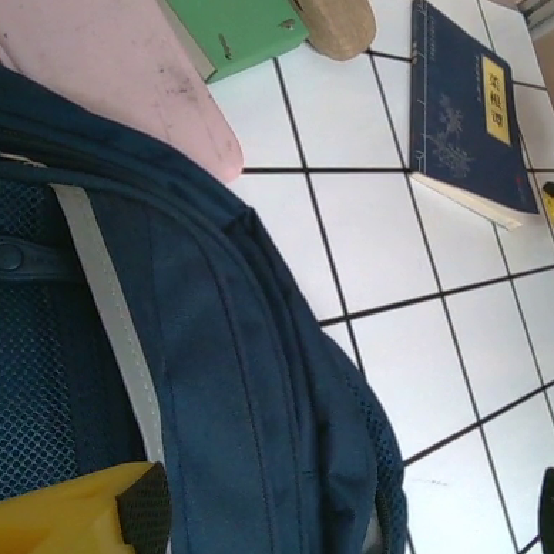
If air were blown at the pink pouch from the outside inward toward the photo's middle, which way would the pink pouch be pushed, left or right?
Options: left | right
right
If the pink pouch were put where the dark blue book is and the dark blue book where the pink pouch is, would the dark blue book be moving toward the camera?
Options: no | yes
yes
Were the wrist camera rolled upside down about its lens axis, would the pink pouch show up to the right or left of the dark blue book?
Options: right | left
right
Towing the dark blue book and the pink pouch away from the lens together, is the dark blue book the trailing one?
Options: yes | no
no
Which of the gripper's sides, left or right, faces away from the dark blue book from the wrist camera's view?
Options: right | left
left
